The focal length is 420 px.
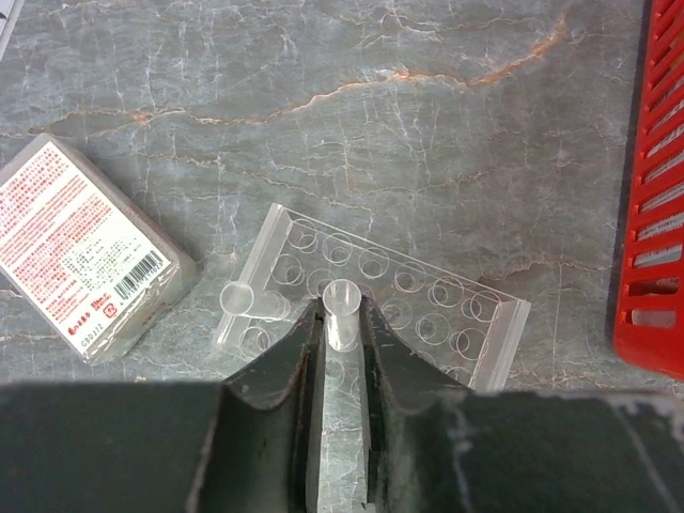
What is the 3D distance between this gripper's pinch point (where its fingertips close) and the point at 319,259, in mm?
88

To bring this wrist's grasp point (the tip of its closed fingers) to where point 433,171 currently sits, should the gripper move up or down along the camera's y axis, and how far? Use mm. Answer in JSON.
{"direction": "up", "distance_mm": 70}

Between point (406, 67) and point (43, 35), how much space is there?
234 millimetres

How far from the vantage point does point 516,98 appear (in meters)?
0.249

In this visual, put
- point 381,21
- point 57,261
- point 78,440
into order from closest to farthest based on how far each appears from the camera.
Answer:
point 78,440 → point 57,261 → point 381,21

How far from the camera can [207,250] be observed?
9.38 inches

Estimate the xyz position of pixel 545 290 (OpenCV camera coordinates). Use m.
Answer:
(0.108, 0.018, 0.229)

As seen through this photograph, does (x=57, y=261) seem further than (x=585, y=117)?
No

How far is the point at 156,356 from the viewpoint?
0.229m

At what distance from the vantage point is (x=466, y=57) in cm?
25.4

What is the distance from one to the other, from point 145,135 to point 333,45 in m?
0.128

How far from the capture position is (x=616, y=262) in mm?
230

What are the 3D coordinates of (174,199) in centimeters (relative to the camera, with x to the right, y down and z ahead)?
(-10.2, -3.4, 24.4)

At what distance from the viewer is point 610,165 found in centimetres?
24.0

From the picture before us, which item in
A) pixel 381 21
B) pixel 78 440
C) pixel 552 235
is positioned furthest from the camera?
pixel 381 21

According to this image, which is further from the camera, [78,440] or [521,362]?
[521,362]

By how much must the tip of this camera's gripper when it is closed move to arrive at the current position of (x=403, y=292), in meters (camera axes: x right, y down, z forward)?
(0.032, -0.001, 0.081)

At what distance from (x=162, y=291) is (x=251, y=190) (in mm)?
75

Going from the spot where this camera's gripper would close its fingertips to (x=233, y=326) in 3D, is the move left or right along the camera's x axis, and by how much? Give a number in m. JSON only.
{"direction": "left", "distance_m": 0.061}

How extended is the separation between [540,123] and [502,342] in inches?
5.13

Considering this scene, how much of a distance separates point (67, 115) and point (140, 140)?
5.1 centimetres

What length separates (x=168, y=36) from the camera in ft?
0.865

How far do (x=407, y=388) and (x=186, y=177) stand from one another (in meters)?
0.214

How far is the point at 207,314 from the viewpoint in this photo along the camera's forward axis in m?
0.232

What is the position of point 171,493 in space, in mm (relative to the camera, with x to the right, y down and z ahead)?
(-13, 17, 29)

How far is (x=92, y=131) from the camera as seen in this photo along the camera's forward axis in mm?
254
